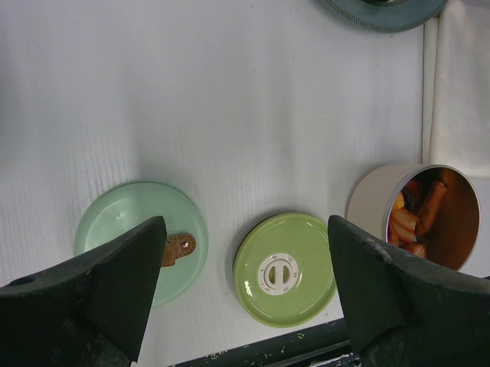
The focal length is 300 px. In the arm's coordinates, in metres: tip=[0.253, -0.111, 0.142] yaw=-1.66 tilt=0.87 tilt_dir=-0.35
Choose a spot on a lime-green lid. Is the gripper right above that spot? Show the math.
Lime-green lid: at (283, 271)
Going straight down, the gripper lands at: (206, 197)
Offset right in the picture ~ 0.074 m
Offset up in the picture ~ -0.076 m
Picture right, in the arm's axes = (cos(yaw), sin(yaw)) = (cos(-1.66), sin(-1.66)) = (-0.089, -0.996)
Picture up, in the arm's axes = (-sin(yaw), cos(yaw)) = (0.996, -0.089)
Move = offset right * picture right + offset up * picture up = 0.074 * (-0.089, -0.996) + (-0.076) * (0.996, -0.089) = (-0.082, -0.067) m
Target = tip + move = (0.253, -0.111) + (-0.082, -0.067) = (0.171, -0.178) m
Length of the move = sqrt((-0.082)**2 + (-0.067)**2) = 0.106 m
Lined up (within 0.02 m)? 0.106 >= 0.02, so no
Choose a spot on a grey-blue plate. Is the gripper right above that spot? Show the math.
Grey-blue plate: at (395, 15)
Going straight down, the gripper lands at: (206, 197)
Offset right in the picture ~ 0.191 m
Offset up in the picture ~ 0.179 m
Picture right, in the arm's axes = (cos(yaw), sin(yaw)) = (cos(-1.66), sin(-1.66)) = (-0.089, -0.996)
Picture up, in the arm's axes = (-sin(yaw), cos(yaw)) = (0.996, -0.089)
Move = offset right * picture right + offset up * picture up = 0.191 * (-0.089, -0.996) + 0.179 * (0.996, -0.089) = (0.161, -0.206) m
Target = tip + move = (0.253, -0.111) + (0.161, -0.206) = (0.414, -0.317) m
Length of the move = sqrt(0.161**2 + (-0.206)**2) = 0.261 m
Lined up (within 0.02 m)? 0.261 >= 0.02, so no
